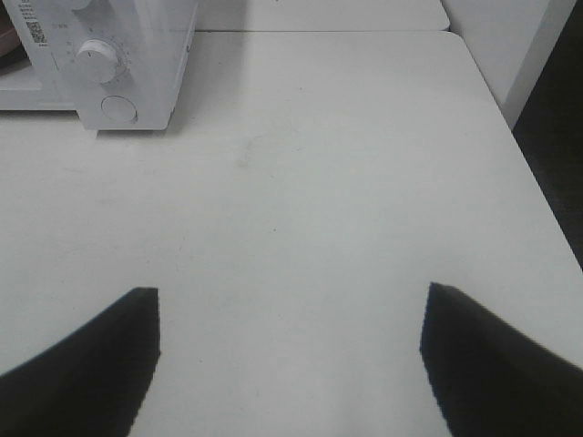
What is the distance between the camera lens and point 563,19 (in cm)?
50.1

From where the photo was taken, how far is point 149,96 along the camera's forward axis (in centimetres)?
47.9

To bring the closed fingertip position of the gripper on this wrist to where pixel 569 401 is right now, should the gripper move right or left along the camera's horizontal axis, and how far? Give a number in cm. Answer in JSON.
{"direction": "right", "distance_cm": 4.1}

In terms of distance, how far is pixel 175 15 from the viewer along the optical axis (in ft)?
1.78

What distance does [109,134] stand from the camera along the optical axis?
0.53m

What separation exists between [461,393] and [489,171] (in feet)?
1.47

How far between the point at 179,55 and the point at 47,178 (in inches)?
8.43

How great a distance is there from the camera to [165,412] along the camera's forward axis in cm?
33.7

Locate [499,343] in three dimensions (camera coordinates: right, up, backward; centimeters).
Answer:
(3.9, -2.7, -8.7)

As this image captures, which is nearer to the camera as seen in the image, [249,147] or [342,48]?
[249,147]

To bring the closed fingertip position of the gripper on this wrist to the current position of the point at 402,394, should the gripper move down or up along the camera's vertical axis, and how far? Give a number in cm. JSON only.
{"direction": "down", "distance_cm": 11.5}

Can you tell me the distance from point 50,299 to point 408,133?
0.41m

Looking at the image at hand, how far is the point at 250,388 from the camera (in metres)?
0.35

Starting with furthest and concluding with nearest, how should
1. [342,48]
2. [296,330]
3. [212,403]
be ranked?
[342,48], [296,330], [212,403]

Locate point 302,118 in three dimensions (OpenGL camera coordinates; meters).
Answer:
(0.014, 0.100, -0.555)

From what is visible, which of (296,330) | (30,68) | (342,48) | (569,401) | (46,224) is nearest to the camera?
(569,401)

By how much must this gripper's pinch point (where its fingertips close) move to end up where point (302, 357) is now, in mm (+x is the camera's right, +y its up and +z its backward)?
(9, -93, -242)

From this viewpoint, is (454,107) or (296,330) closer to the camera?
(296,330)

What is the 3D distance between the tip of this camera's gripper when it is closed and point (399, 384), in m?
0.27

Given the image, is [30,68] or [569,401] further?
[30,68]

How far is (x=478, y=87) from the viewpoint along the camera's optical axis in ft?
1.98

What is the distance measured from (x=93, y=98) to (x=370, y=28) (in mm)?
418

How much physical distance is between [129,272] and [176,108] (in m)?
0.23

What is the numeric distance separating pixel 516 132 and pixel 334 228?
32.6cm

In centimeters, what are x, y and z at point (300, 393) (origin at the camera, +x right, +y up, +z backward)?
(0.7, -14.5, -34.4)

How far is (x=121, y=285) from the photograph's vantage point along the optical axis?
15.95 inches

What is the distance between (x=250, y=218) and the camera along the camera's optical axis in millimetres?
454
